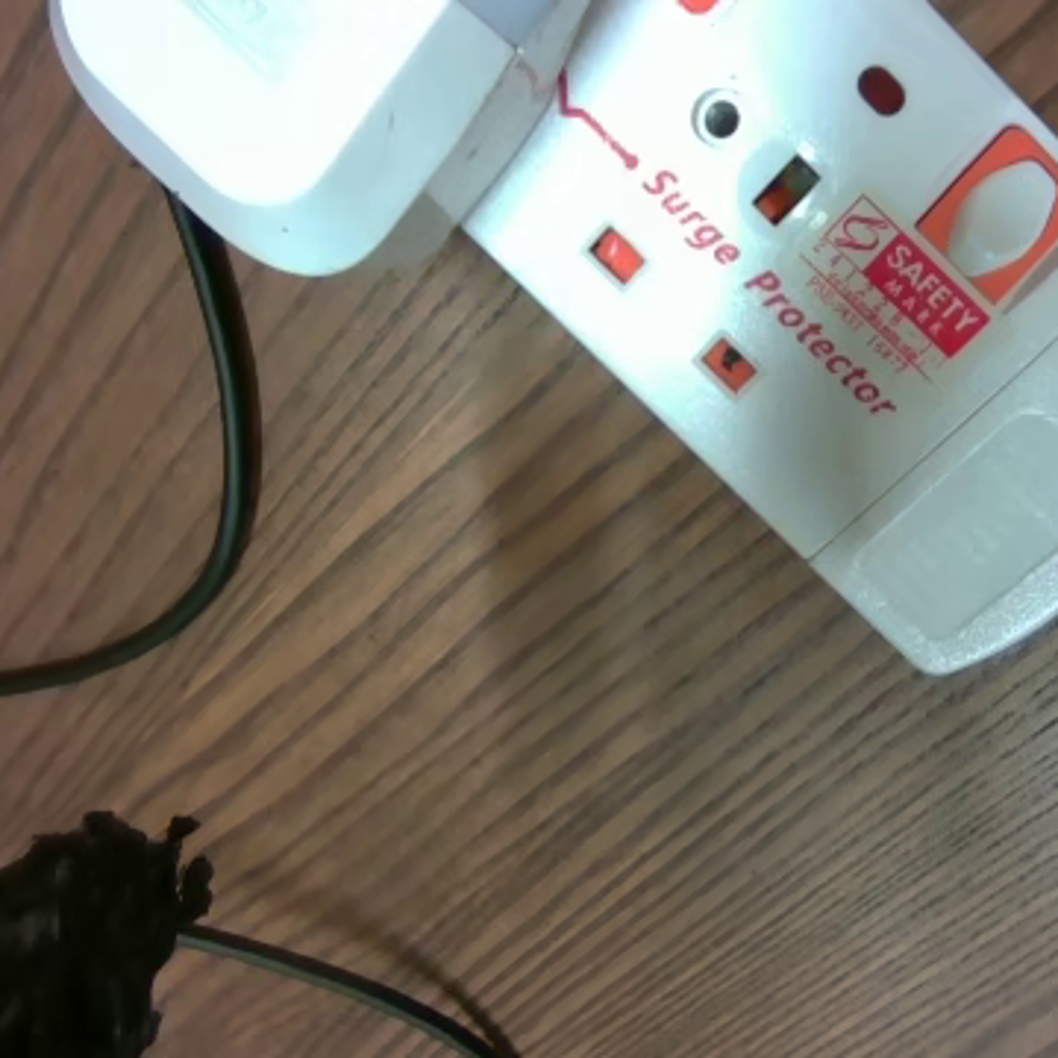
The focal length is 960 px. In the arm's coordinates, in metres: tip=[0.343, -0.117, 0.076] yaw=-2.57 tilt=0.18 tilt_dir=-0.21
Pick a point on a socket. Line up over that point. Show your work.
Socket: pixel (883, 324)
Where the gripper would land: (695, 579)
Error right in the image ~ 0.027 m
Error up in the image ~ 0.049 m
Image right, in the arm's axes = (cos(yaw), sin(yaw)) = (cos(-2.57), sin(-2.57)) = (-0.841, -0.541)
Image up, in the arm's axes = (-sin(yaw), cos(yaw)) = (0.541, -0.841)
Move = error right * image right + error up * image up = 0.027 * (-0.841, -0.541) + 0.049 * (0.541, -0.841) = (0.004, -0.056) m
Target = tip + move = (0.343, -0.117) + (0.004, -0.056) = (0.347, -0.173) m
Distance to move = sqrt(0.004**2 + (-0.056)**2) = 0.056 m
Lined up before moving (within 0.02 m)? 0.056 >= 0.02, so no
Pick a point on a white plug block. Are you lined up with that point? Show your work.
White plug block: pixel (307, 119)
Where the gripper would land: (695, 579)
Error right in the image ~ -0.039 m
Error up in the image ~ 0.073 m
Image right, in the arm's axes = (cos(yaw), sin(yaw)) = (cos(-2.57), sin(-2.57)) = (-0.841, -0.541)
Image up, in the arm's axes = (-sin(yaw), cos(yaw)) = (0.541, -0.841)
Move = error right * image right + error up * image up = -0.039 * (-0.841, -0.541) + 0.073 * (0.541, -0.841) = (0.072, -0.040) m
Target = tip + move = (0.343, -0.117) + (0.072, -0.040) = (0.415, -0.157) m
Distance to move = sqrt(0.072**2 + (-0.040)**2) = 0.082 m
Lined up (within 0.02 m)? 0.082 >= 0.02, so no
